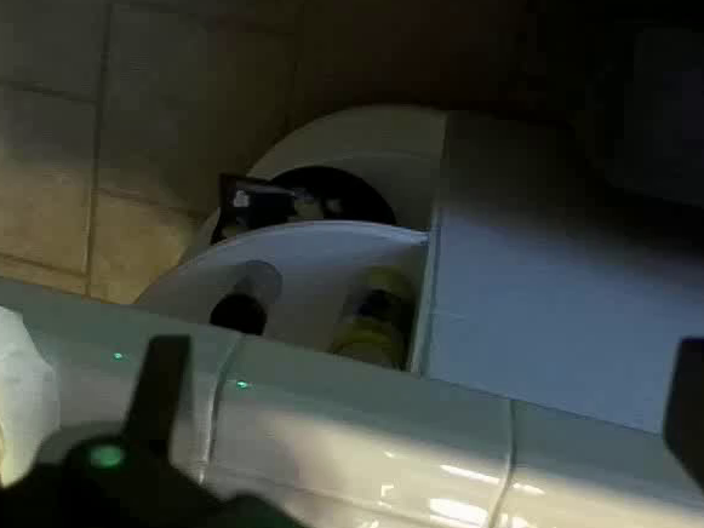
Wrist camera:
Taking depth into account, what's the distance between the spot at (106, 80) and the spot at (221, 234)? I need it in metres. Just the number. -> 0.61
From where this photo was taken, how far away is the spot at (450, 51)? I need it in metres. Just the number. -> 1.35
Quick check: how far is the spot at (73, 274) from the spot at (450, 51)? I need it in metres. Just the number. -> 0.77
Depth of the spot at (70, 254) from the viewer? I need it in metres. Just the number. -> 1.56
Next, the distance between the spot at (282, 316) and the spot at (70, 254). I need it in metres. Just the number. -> 0.91
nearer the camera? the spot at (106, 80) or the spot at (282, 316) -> spot at (282, 316)
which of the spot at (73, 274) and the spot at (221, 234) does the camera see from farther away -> spot at (73, 274)
